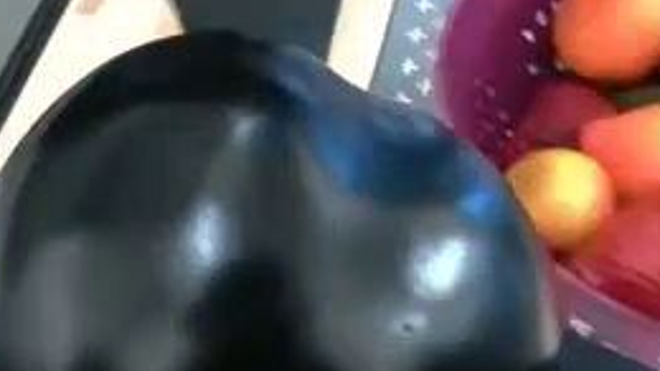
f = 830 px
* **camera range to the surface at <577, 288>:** 8.3 inches
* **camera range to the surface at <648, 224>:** 9.1 inches
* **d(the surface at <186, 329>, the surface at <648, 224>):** 7.5 inches
